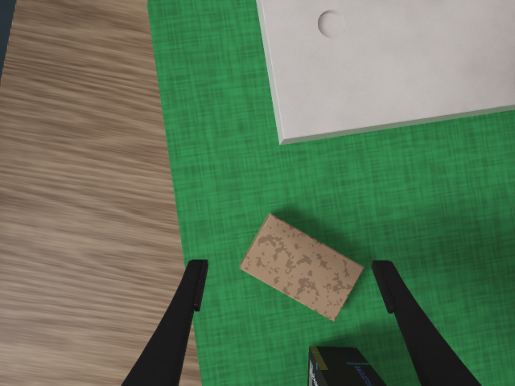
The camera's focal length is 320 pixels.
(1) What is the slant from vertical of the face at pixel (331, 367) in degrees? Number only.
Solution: 0
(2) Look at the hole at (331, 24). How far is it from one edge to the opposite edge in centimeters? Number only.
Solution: 1.6
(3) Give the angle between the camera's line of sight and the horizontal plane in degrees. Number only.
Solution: 86
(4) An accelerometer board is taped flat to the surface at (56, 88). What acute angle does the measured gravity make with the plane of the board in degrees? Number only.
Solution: 90
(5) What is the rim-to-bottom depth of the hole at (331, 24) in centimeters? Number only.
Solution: 0.3
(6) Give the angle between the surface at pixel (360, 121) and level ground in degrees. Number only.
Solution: 0
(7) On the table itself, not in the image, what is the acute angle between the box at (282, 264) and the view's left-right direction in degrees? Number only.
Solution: 30
